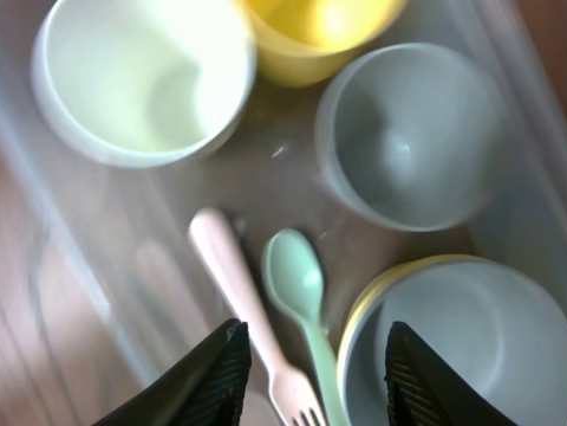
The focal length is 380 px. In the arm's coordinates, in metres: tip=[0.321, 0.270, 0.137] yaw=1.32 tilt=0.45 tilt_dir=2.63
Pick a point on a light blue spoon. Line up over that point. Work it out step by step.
Light blue spoon: pixel (294, 283)
Where the gripper would land: (285, 269)
Offset right in the image ≈ 0.005 m
Offset up in the image ≈ -0.009 m
Image right, in the arm's axes = (cos(yaw), sin(yaw)) = (cos(1.32), sin(1.32)) = (0.248, 0.969)
Image up, in the arm's axes = (-sin(yaw), cos(yaw)) = (-0.969, 0.248)
Move = offset right × image right + offset up × image up = 0.005 × (0.248, 0.969) + (-0.009) × (-0.969, 0.248) = (0.010, 0.003) m
Goal = tip + move = (0.321, 0.270) + (0.010, 0.003) = (0.331, 0.273) m
Distance to move = √(0.010² + 0.003²) = 0.010 m
Already lined up (within 0.02 m)? 0.010 < 0.02, so yes
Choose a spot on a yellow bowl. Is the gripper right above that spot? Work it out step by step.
Yellow bowl: pixel (301, 64)
Where the gripper would land: (285, 269)
Offset right in the image ≈ 0.003 m
Offset up in the image ≈ 0.098 m
Image right, in the arm's axes = (cos(yaw), sin(yaw)) = (cos(1.32), sin(1.32)) = (0.248, 0.969)
Image up, in the arm's axes = (-sin(yaw), cos(yaw)) = (-0.969, 0.248)
Move = offset right × image right + offset up × image up = 0.003 × (0.248, 0.969) + 0.098 × (-0.969, 0.248) = (-0.094, 0.027) m
Goal = tip + move = (0.321, 0.270) + (-0.094, 0.027) = (0.227, 0.297) m
Distance to move = √((-0.094)² + 0.027²) = 0.098 m
Lined up (within 0.02 m)? 0.098 ≥ 0.02, so no
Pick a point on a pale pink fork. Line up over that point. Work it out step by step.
Pale pink fork: pixel (213, 238)
Where the gripper would land: (285, 269)
Offset right in the image ≈ -0.045 m
Offset up in the image ≈ 0.019 m
Image right, in the arm's axes = (cos(yaw), sin(yaw)) = (cos(1.32), sin(1.32)) = (0.248, 0.969)
Image up, in the arm's axes = (-sin(yaw), cos(yaw)) = (-0.969, 0.248)
Move = offset right × image right + offset up × image up = -0.045 × (0.248, 0.969) + 0.019 × (-0.969, 0.248) = (-0.030, -0.039) m
Goal = tip + move = (0.321, 0.270) + (-0.030, -0.039) = (0.291, 0.231) m
Distance to move = √((-0.030)² + (-0.039)²) = 0.049 m
Already lined up (within 0.02 m)? 0.049 ≥ 0.02, so no
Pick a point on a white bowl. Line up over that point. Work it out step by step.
White bowl: pixel (144, 66)
Where the gripper would land: (285, 269)
Offset right in the image ≈ -0.061 m
Offset up in the image ≈ 0.093 m
Image right, in the arm's axes = (cos(yaw), sin(yaw)) = (cos(1.32), sin(1.32)) = (0.248, 0.969)
Image up, in the arm's axes = (-sin(yaw), cos(yaw)) = (-0.969, 0.248)
Move = offset right × image right + offset up × image up = -0.061 × (0.248, 0.969) + 0.093 × (-0.969, 0.248) = (-0.105, -0.036) m
Goal = tip + move = (0.321, 0.270) + (-0.105, -0.036) = (0.216, 0.234) m
Distance to move = √((-0.105)² + (-0.036)²) = 0.111 m
Already lined up (within 0.02 m)? 0.111 ≥ 0.02, so no
